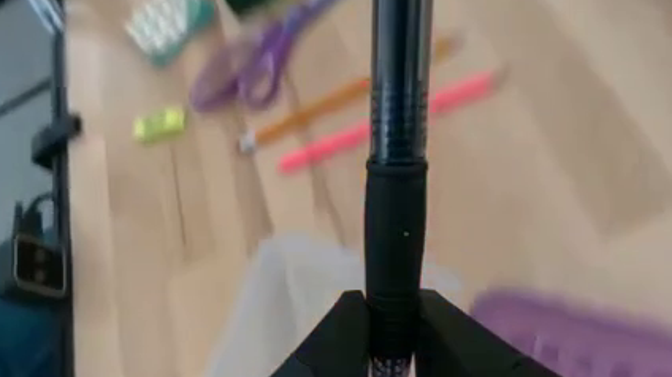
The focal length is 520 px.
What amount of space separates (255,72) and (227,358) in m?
0.227

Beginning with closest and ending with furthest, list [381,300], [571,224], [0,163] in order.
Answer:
[381,300]
[571,224]
[0,163]

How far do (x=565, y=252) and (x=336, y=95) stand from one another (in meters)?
0.196

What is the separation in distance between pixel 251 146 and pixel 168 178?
0.255ft

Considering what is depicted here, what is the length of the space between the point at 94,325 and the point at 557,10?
1.322 ft

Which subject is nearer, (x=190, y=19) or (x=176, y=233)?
(x=176, y=233)

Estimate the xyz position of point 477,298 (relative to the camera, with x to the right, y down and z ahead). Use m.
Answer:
(0.080, 0.062, 0.286)

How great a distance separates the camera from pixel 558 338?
25.9cm

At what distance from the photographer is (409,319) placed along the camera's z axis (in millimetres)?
91

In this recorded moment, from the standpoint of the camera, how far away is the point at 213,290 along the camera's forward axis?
0.357 m

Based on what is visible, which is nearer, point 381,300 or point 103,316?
point 381,300

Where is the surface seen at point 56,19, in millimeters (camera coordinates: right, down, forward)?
(-310, -186, 577)

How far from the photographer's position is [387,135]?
8.5 centimetres

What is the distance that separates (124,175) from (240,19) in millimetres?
171

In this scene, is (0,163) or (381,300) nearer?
(381,300)

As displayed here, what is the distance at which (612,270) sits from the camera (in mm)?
268

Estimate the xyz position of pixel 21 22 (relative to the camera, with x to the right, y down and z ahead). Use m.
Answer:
(-0.390, -0.205, 0.645)

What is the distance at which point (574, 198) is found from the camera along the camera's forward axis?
291 millimetres

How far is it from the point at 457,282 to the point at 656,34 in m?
0.194

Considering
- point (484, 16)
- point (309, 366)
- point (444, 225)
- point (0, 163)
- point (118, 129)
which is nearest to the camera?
point (309, 366)

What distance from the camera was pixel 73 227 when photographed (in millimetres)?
439

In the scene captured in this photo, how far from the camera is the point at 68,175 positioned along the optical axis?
1.539ft

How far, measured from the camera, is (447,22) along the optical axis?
0.377 metres
